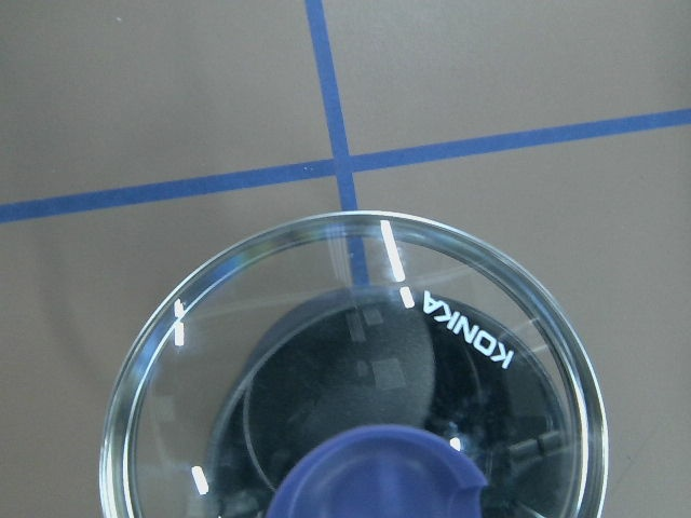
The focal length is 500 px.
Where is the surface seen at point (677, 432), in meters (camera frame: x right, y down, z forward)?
(0.230, 0.119, 0.346)

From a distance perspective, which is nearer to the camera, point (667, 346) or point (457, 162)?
point (457, 162)

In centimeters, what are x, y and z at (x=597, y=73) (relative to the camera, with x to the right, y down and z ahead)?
(16.1, -12.0, 32.0)

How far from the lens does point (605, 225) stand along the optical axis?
328 mm

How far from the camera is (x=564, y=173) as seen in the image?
321 millimetres

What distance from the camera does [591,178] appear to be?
32.4cm

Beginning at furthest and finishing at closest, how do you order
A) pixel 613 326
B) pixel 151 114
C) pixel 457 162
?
pixel 613 326
pixel 457 162
pixel 151 114

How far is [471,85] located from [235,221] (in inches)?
6.54

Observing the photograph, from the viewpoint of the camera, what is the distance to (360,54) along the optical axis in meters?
0.30

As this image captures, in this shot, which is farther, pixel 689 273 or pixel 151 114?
pixel 689 273

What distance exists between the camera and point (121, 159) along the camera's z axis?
0.933ft

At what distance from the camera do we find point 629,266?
332 millimetres

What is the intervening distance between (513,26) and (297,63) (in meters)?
0.14

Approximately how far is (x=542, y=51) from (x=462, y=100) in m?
0.06

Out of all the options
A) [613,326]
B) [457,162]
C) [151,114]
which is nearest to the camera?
[151,114]

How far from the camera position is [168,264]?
0.29 metres

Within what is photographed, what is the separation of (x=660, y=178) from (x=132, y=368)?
1.100ft

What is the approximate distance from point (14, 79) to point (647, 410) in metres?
0.44

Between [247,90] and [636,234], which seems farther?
[636,234]

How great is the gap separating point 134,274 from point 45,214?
5.8cm

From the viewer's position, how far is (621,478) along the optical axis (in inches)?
13.47

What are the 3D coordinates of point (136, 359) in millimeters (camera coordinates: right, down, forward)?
(-79, 37, 189)

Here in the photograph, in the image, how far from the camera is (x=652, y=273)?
13.18 inches
